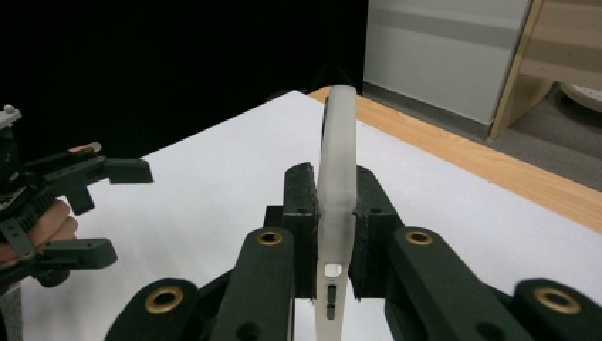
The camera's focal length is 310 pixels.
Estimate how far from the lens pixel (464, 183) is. Around 15.1 inches.
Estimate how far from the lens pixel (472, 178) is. Around 15.4 inches.
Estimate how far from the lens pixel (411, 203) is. Around 14.5 inches.
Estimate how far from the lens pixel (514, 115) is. Around 57.1 inches.
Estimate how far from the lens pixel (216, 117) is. Around 48.2 inches.
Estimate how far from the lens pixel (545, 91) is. Around 62.0 inches.
